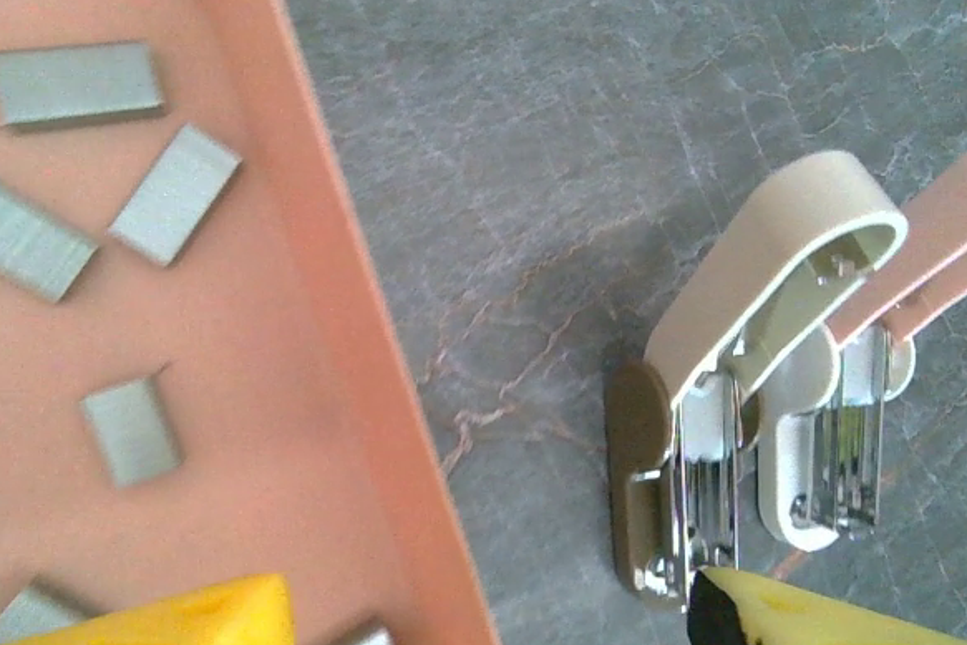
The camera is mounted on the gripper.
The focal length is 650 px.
What's the distance between the gripper's fingertips and the staples at (176, 196)?
(A) 1.3 inches (B) 2.2 inches (C) 0.7 inches (D) 3.7 inches
Answer: D
